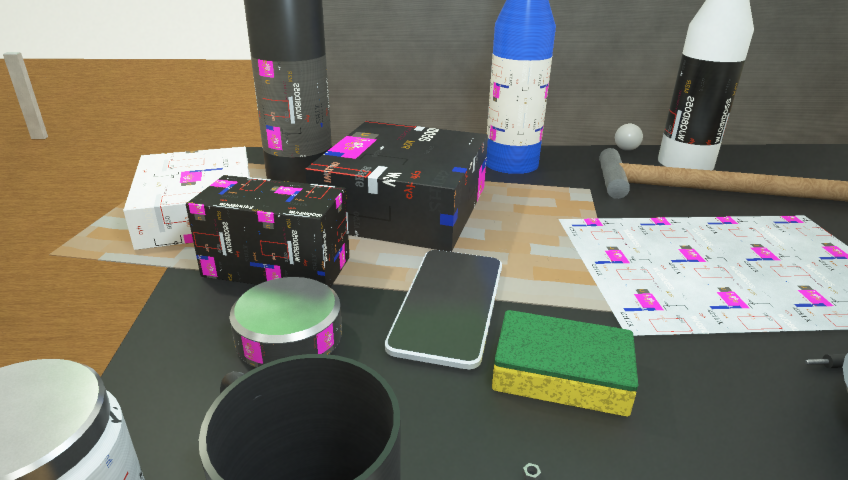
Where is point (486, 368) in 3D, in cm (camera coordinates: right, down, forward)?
(4.8, 9.9, 43.7)

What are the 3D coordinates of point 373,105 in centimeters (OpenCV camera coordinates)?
(-9.1, -24.1, 102.0)

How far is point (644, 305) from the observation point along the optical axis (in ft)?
1.673

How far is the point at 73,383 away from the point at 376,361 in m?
0.218

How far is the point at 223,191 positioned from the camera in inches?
20.52

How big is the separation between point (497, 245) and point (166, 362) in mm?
332

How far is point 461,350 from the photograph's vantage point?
440 millimetres

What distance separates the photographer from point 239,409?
284 mm

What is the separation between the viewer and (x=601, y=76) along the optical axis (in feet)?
3.347

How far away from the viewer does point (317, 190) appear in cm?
52.7

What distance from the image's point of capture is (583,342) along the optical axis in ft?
1.375

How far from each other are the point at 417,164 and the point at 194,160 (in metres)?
0.272

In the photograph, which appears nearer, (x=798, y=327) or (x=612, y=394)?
(x=612, y=394)

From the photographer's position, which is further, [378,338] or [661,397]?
[378,338]

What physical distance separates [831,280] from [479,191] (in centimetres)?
37.1

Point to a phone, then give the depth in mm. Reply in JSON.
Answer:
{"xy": [446, 310], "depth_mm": 485}

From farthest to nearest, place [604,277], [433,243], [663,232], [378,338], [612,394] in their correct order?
[663,232]
[433,243]
[604,277]
[378,338]
[612,394]

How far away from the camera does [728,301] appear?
20.38 inches
